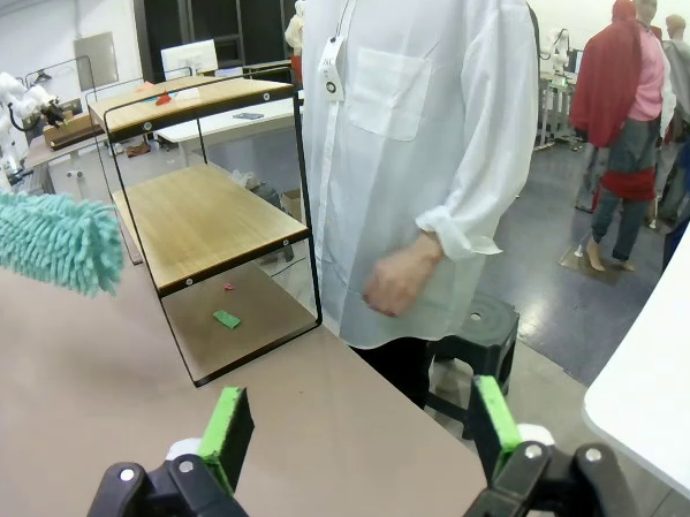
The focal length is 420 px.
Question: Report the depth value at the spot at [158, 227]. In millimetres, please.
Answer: About 561 millimetres from the camera.

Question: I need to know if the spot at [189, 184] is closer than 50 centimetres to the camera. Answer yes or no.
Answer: No

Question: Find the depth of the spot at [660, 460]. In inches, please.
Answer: The spot at [660, 460] sits about 13.9 inches away.

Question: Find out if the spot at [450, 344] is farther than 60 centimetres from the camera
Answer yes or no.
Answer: Yes

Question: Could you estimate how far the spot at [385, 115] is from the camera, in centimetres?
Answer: Its depth is about 58.7 centimetres.

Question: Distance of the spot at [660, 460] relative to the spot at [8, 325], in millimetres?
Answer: That's roughly 1098 millimetres.

